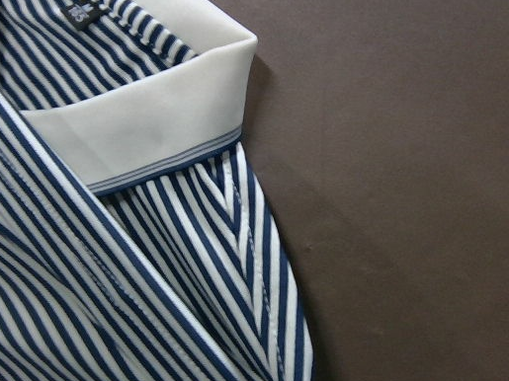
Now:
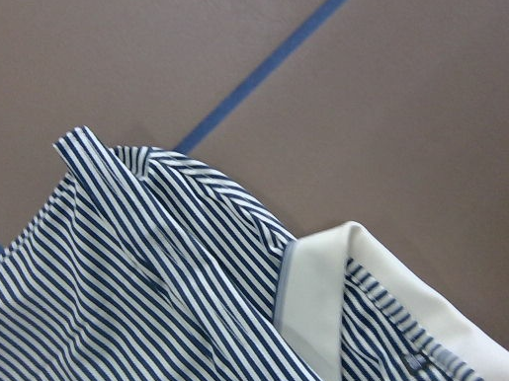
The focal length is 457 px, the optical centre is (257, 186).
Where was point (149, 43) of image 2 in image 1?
out of view
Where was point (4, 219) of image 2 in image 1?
out of view
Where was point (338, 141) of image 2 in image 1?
out of view
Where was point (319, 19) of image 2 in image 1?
out of view
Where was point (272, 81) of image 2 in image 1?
out of view
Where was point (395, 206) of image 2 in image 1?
out of view
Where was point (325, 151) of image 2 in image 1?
out of view
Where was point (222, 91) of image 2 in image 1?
out of view
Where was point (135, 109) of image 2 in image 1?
out of view
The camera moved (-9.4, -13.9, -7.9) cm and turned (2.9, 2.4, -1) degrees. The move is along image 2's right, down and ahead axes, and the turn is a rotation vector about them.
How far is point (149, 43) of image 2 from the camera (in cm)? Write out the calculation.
In image 1: out of view, so can't triangulate
Estimated depth: about 32.6 cm
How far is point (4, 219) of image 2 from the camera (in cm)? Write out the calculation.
In image 1: out of view, so can't triangulate
Estimated depth: about 32.6 cm
